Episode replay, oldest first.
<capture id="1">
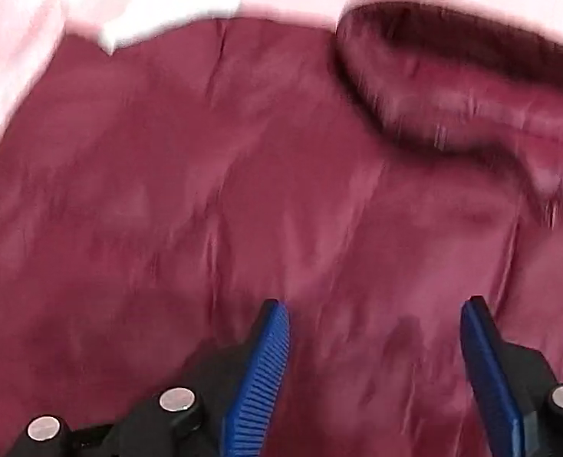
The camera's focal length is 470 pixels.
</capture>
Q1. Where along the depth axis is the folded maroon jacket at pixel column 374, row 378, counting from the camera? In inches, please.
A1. 6.1 in

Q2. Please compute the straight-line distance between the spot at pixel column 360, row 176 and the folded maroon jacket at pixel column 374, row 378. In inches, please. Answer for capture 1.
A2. 3.6 in

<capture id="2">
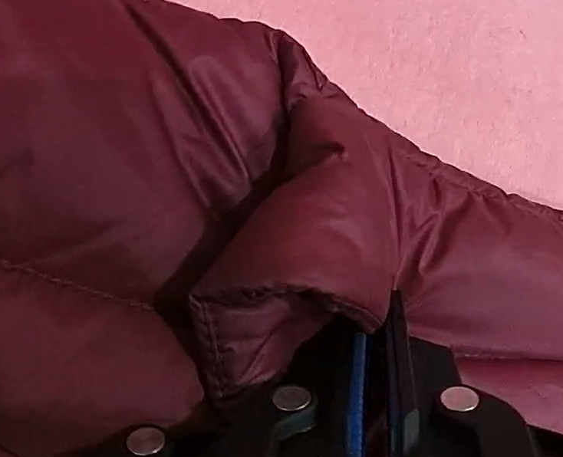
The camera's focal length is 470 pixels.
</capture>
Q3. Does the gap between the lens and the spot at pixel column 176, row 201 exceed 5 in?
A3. nope

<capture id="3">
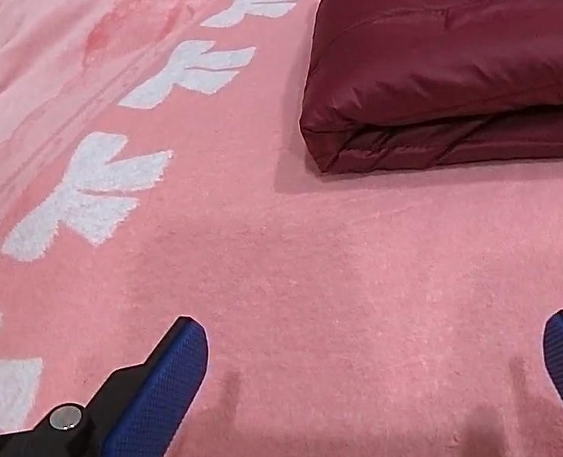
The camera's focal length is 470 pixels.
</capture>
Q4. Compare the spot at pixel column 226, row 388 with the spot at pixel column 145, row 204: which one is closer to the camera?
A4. the spot at pixel column 226, row 388

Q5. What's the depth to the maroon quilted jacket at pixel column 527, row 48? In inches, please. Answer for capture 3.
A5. 6.3 in

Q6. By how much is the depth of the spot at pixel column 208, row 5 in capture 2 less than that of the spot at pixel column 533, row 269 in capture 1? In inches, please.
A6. 2.2 in

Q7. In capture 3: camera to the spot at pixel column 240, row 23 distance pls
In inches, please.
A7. 16.6 in

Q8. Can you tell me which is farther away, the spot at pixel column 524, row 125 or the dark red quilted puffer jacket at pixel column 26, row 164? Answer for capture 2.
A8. the spot at pixel column 524, row 125

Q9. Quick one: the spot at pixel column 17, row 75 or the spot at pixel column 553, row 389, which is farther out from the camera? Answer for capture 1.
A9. the spot at pixel column 17, row 75

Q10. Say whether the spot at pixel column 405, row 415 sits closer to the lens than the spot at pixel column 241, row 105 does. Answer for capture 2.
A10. yep

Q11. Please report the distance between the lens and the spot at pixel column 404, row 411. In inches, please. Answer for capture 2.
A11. 2.9 in

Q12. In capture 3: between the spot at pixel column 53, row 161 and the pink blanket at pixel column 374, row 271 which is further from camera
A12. the spot at pixel column 53, row 161

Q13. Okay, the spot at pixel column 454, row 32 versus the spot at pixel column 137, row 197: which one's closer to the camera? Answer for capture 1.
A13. the spot at pixel column 137, row 197

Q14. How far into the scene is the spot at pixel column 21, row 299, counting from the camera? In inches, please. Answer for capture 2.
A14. 3.0 in

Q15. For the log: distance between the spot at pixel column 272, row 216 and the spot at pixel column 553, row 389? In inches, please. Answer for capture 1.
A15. 5.3 in

